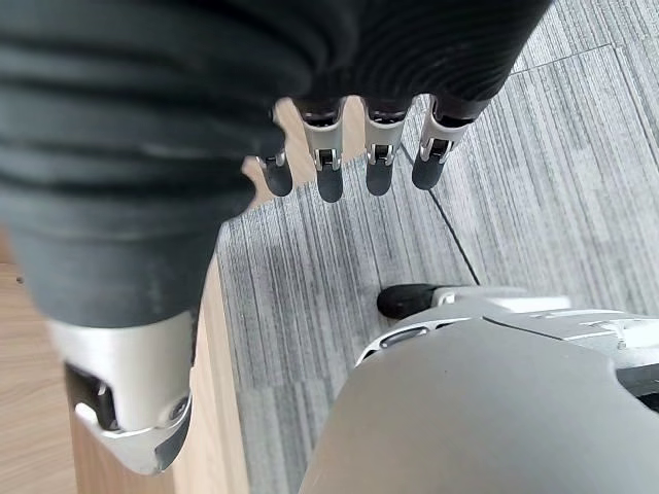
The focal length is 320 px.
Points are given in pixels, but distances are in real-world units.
the spot at [367, 432] distance from the spot at [473, 95]: 11.3 cm
the spot at [590, 136] camera distance: 54.5 cm
the spot at [507, 156] z-depth: 57.2 cm
the spot at [432, 383] depth (from camera): 11.7 cm
